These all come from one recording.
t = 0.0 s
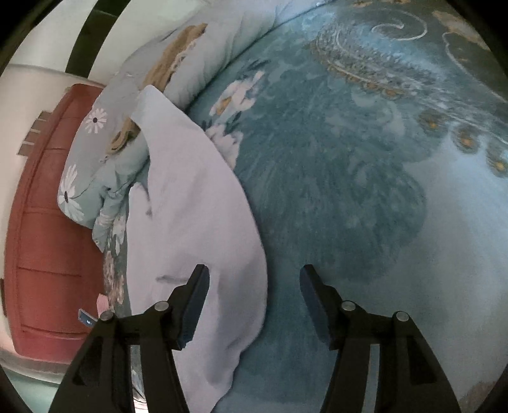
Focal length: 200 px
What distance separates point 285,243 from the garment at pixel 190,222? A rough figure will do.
roughly 10 cm

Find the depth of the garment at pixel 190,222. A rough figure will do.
roughly 19 cm

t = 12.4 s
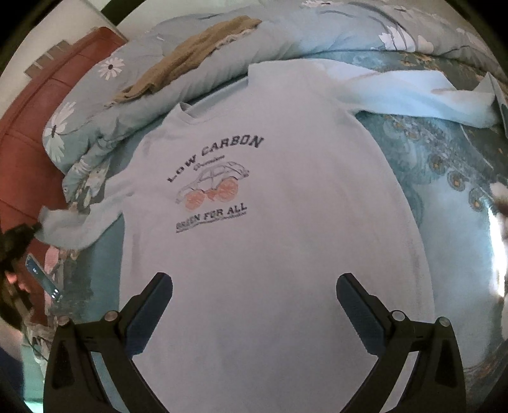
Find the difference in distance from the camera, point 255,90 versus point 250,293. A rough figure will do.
roughly 10 cm

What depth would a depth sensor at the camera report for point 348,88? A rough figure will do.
roughly 18 cm

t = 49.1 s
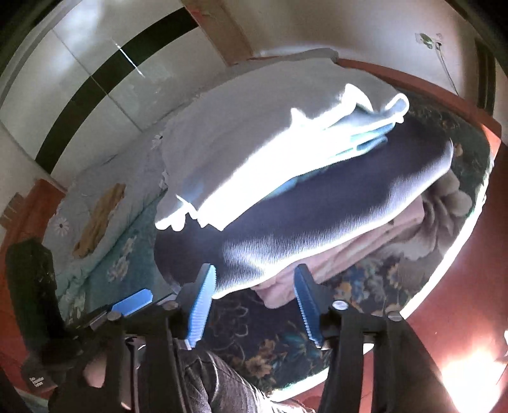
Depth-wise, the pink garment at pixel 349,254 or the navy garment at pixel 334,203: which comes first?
the navy garment

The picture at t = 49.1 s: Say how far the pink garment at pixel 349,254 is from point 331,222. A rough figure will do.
roughly 11 cm

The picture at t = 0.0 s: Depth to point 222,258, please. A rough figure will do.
roughly 16 cm

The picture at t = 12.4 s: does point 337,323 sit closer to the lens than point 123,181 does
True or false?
true

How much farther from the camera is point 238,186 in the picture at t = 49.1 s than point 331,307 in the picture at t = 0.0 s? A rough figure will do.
5 cm

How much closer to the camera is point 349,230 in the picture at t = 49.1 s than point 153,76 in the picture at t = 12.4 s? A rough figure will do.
15 cm

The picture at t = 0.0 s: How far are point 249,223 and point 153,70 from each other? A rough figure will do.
roughly 55 cm

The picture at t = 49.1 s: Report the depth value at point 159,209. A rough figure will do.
roughly 17 cm

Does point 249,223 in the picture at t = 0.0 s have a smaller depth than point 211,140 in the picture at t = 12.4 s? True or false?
true

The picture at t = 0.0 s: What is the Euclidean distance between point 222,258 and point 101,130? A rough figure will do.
roughly 84 cm

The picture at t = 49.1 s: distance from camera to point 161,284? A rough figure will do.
roughly 43 cm

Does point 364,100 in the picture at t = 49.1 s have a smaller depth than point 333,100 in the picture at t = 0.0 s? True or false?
true

